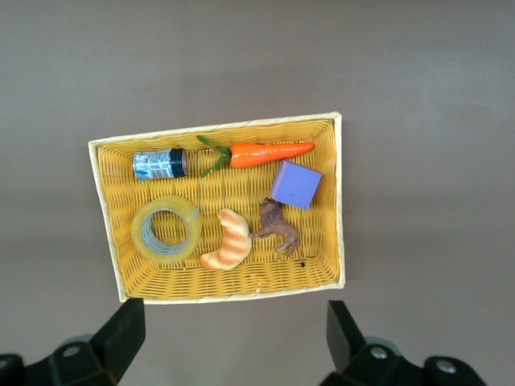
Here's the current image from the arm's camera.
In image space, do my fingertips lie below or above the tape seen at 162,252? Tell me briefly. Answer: The fingertips appear below the tape seen at 162,252 in the photo.
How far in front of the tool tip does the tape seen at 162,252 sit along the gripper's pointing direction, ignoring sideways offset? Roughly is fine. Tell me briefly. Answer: The tape seen at 162,252: 36 centimetres.
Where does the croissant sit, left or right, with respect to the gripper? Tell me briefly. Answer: That's left.
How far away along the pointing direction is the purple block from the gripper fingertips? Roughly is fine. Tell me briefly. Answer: The purple block: 33 centimetres.
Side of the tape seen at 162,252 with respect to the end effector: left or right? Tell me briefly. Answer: Hmm, left.
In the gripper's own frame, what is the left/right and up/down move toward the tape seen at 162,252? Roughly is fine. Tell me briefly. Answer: The gripper should go 15 centimetres left and 8 centimetres down.
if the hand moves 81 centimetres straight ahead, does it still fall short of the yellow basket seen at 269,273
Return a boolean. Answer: False
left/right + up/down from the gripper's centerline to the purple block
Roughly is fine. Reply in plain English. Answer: Needs 7 centimetres right and 4 centimetres up to point at the purple block.
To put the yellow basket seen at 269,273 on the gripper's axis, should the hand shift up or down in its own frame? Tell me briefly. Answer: Move the gripper down.
